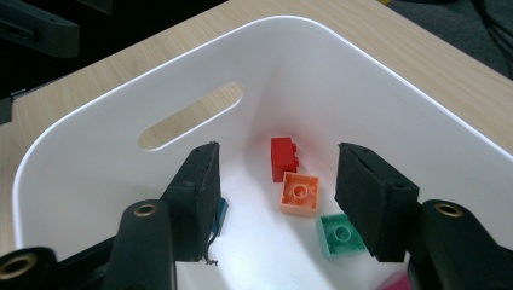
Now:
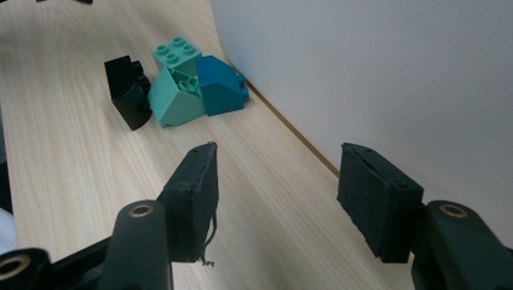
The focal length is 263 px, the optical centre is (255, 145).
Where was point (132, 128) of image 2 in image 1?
out of view
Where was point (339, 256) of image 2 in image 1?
out of view
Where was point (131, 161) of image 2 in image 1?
out of view
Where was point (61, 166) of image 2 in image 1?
out of view
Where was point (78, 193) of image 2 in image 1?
out of view
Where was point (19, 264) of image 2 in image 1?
on the gripper
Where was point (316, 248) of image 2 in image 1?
out of view
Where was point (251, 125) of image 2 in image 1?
out of view
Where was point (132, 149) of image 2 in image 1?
out of view
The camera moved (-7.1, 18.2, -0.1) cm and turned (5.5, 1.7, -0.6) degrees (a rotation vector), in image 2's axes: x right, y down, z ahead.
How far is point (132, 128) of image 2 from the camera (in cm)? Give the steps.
In image 1: out of view, so can't triangulate
Estimated depth ≈ 19.6 cm
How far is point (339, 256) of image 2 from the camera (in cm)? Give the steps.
In image 1: out of view, so can't triangulate
Estimated depth ≈ 14.1 cm
